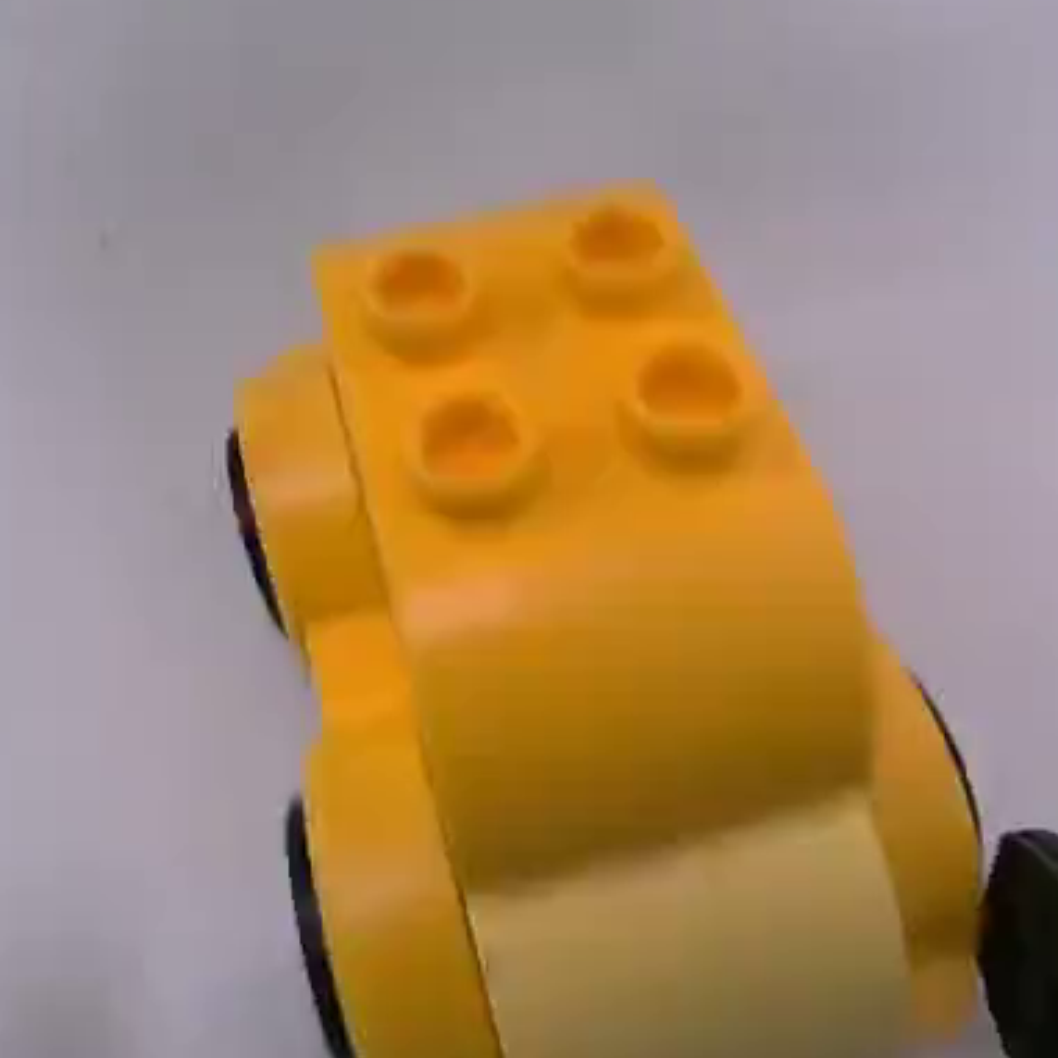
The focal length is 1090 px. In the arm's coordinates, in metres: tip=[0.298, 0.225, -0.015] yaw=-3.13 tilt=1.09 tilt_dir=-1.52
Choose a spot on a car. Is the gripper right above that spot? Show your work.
Car: at (609, 687)
Spot straight below the gripper: (466, 900)
Gap right in the image ≈ 0.012 m
Gap up in the image ≈ 0.008 m
Image right, in the arm's axes = (cos(yaw), sin(yaw)) = (cos(-3.13), sin(-3.13)) = (-1.000, -0.012)
Image up, in the arm's axes = (-sin(yaw), cos(yaw)) = (0.012, -1.000)
Move = gap right × image right + gap up × image up = 0.012 × (-1.000, -0.012) + 0.008 × (0.012, -1.000) = (-0.012, -0.008) m
Target = tip + move = (0.298, 0.225) + (-0.012, -0.008) = (0.286, 0.217) m
Length of the move = √((-0.012)² + (-0.008)²) = 0.014 m
Lined up (within 0.02 m)? 0.014 < 0.02, so yes
